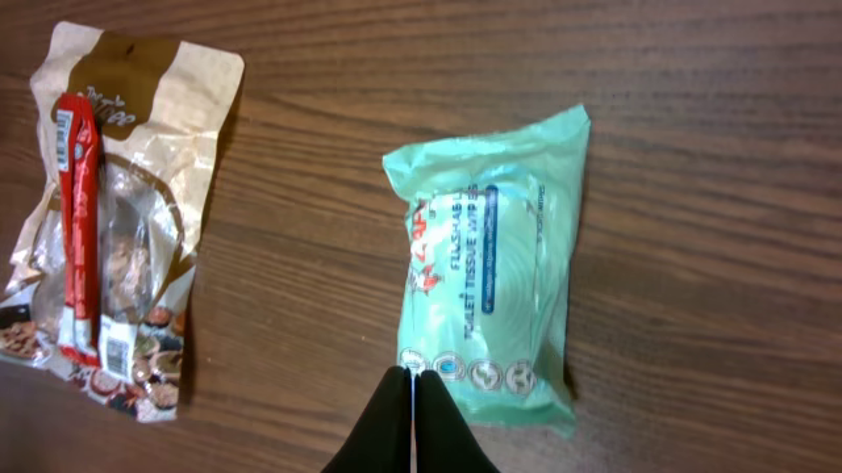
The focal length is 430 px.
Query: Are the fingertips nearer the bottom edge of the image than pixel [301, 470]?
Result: no
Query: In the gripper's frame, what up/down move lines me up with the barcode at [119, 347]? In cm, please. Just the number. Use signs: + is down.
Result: 8.9
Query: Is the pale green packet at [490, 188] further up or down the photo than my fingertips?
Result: up
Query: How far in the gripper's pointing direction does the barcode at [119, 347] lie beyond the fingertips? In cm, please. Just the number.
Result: 12.1
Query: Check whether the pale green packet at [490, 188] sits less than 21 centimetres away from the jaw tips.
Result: yes
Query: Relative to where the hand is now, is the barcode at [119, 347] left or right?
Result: left
